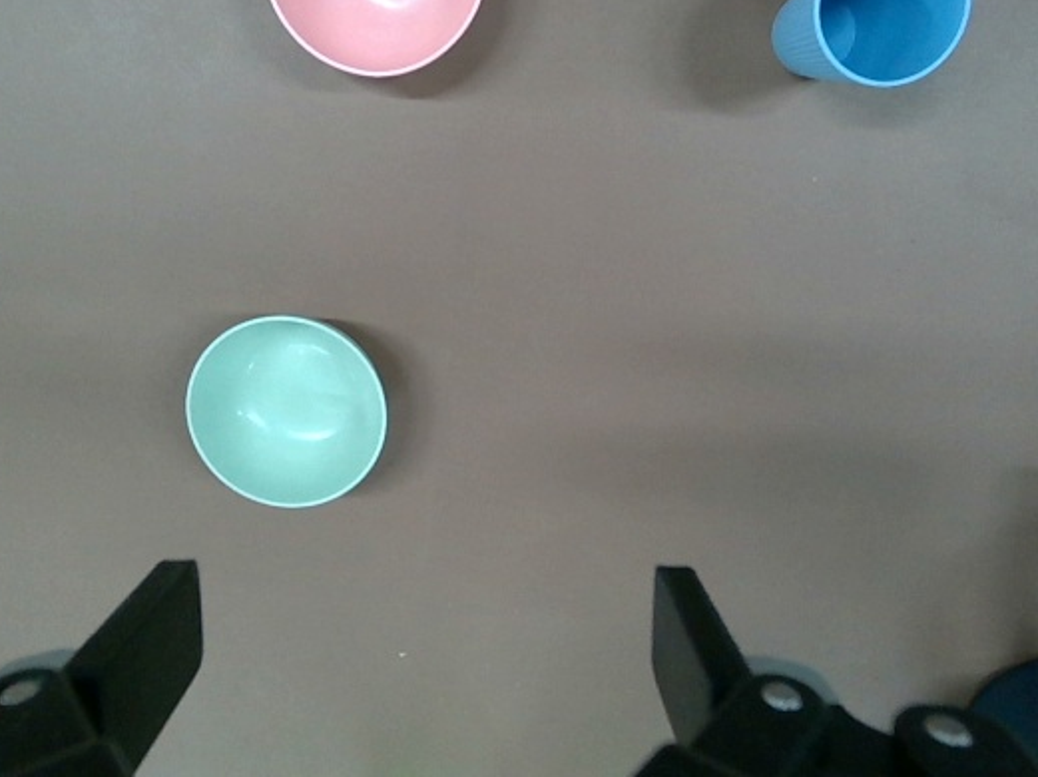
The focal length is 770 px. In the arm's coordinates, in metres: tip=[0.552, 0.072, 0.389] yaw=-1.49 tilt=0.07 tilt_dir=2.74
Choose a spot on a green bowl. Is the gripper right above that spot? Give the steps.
Green bowl: at (287, 403)
Where the gripper would land: (481, 290)
Gap right in the picture ~ -0.142 m
Gap up in the picture ~ -0.082 m
Picture right, in the arm's axes = (cos(yaw), sin(yaw)) = (cos(-1.49), sin(-1.49)) = (0.081, -0.997)
Picture up, in the arm's axes = (-sin(yaw), cos(yaw)) = (0.997, 0.081)
Move = gap right * picture right + gap up * picture up = -0.142 * (0.081, -0.997) + (-0.082) * (0.997, 0.081) = (-0.093, 0.135) m
Goal = tip + move = (0.552, 0.072) + (-0.093, 0.135) = (0.459, 0.207) m
Length of the move = sqrt((-0.093)**2 + 0.135**2) = 0.164 m
Lined up (within 0.02 m)? 0.164 >= 0.02, so no
